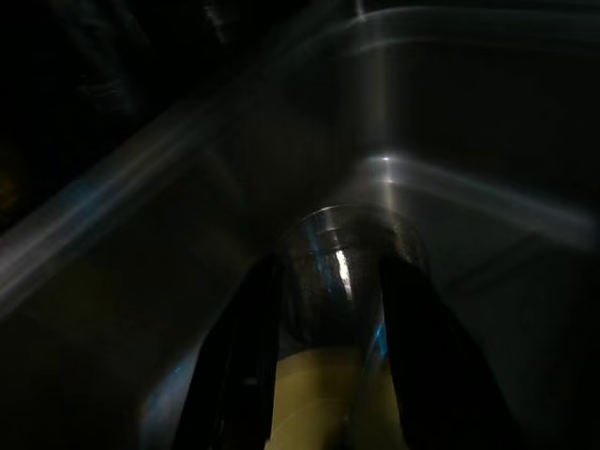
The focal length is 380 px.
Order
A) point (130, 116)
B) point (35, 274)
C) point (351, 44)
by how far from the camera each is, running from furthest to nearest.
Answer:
point (351, 44) > point (130, 116) > point (35, 274)

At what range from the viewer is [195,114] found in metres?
0.30

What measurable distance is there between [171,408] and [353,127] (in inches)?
12.80

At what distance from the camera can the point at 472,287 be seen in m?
0.35

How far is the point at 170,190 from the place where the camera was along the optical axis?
0.29m

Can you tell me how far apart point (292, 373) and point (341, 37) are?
0.981 feet

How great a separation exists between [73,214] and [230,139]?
0.429 feet

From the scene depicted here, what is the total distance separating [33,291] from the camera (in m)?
0.24

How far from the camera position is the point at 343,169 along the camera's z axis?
0.44 meters

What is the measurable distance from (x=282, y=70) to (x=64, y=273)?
0.23m

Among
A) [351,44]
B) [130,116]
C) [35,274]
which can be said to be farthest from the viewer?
[351,44]

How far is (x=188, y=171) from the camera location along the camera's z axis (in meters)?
0.30

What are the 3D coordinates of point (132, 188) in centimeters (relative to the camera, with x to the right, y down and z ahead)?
(-12.3, -2.3, 27.4)

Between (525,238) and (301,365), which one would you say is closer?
(301,365)

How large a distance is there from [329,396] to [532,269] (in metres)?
0.22

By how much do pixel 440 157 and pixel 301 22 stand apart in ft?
0.67

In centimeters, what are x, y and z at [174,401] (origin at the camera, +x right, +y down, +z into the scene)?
(-11.1, 15.6, 32.5)

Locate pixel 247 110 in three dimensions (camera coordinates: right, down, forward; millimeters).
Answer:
(-47, -94, 325)

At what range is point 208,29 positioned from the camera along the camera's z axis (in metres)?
0.33

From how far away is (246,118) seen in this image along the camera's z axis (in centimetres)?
32.6

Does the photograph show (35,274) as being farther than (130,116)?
No

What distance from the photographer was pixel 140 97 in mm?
301

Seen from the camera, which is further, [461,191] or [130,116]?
[461,191]
